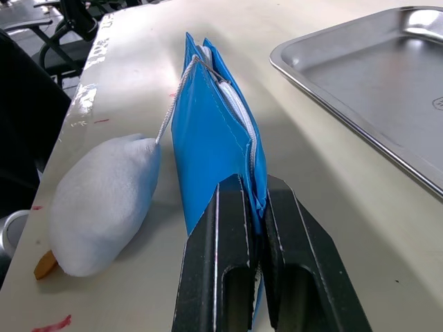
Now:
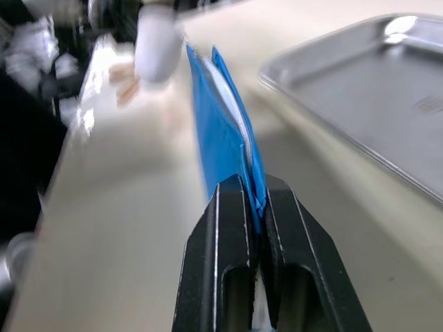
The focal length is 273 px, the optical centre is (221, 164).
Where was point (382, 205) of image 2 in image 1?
[392, 206]
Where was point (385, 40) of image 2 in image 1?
[407, 29]
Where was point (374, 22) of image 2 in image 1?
[397, 10]
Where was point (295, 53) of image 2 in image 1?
[309, 39]
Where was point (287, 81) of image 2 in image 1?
[298, 69]
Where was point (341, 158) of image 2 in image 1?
[351, 153]
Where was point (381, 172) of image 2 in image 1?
[393, 171]
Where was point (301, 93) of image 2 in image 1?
[312, 82]
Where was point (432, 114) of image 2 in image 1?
out of view
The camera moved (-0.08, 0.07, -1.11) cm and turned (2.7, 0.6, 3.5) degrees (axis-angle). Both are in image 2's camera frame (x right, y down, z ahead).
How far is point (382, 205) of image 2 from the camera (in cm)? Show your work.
In image 1: (392, 206)
Lens distortion: small
Without the rotation = (392, 206) rotated by (-2.7, -0.6, -3.5) degrees = (392, 208)
Parallax in x = 392 - 382 = 10 px
Pixels from centre = 392 - 221 = 171 px
Depth = (focal length * move right - pixels from centre * move ahead) / parallax = (273 * (-0.08) - 171 * (-1.11)) / 10 = (-21.84 - (-189.81)) / 10 = 167.97 / 10 = 16.8 cm
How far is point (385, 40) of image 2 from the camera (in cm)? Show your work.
In image 1: (407, 29)
Lens distortion: small
Without the rotation = (407, 29) rotated by (-2.7, -0.6, -3.5) degrees = (391, 35)
Parallax in x = 391 - 385 = 6 px, too small to triangulate
Depth by eye ~ 31.9 cm
